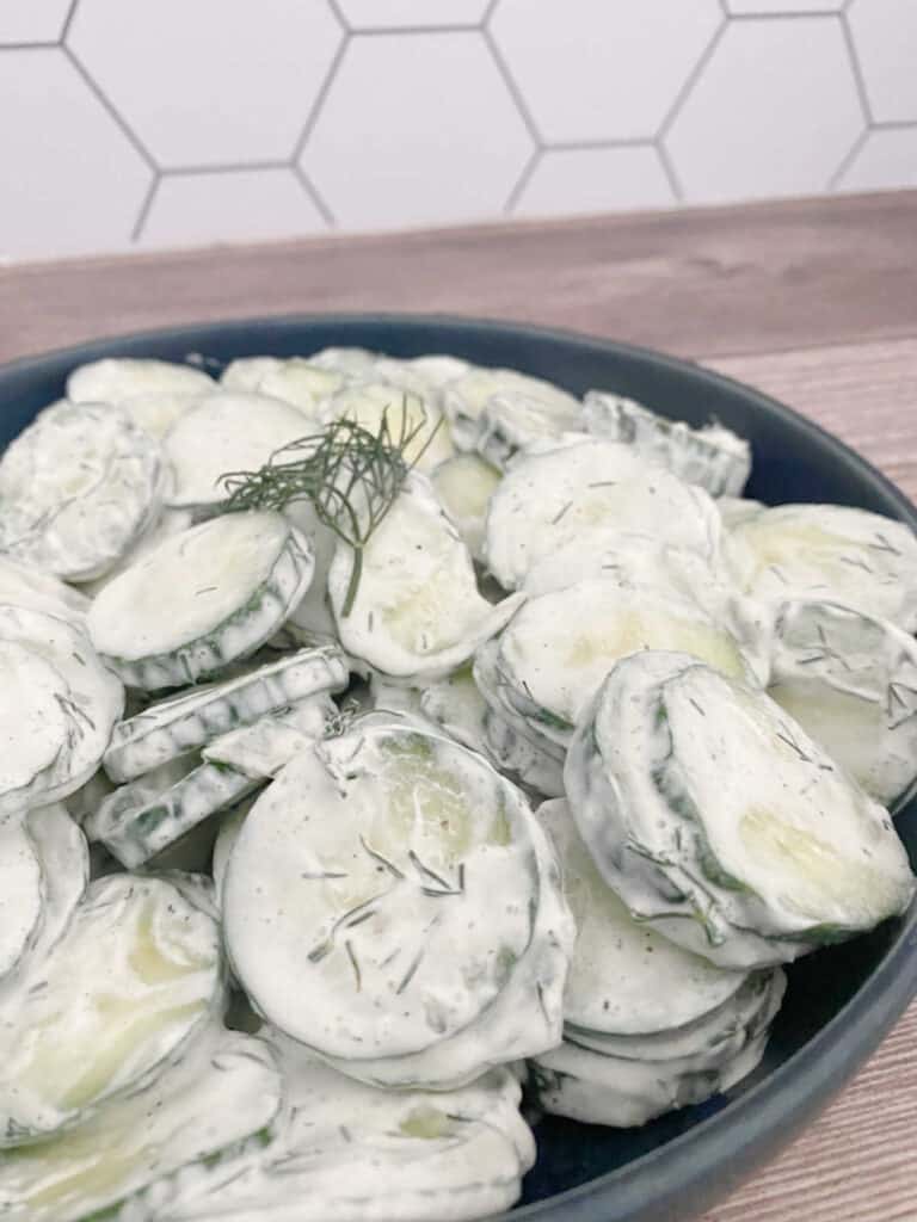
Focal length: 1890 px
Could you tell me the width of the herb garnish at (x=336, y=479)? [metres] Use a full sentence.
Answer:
A grasp on the herb garnish at (x=336, y=479) requires a jaw opening of about 0.04 metres.
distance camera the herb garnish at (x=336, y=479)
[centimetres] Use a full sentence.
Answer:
The herb garnish at (x=336, y=479) appears at a camera distance of 34 centimetres.
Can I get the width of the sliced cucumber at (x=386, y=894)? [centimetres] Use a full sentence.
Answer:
A grasp on the sliced cucumber at (x=386, y=894) requires a jaw opening of about 5 centimetres.
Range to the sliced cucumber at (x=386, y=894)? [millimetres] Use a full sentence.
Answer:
Looking through the camera, the sliced cucumber at (x=386, y=894) is about 286 millimetres away.
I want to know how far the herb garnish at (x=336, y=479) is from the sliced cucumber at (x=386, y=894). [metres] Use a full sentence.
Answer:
In the real scene, the herb garnish at (x=336, y=479) and the sliced cucumber at (x=386, y=894) are separated by 0.09 metres, point to point.
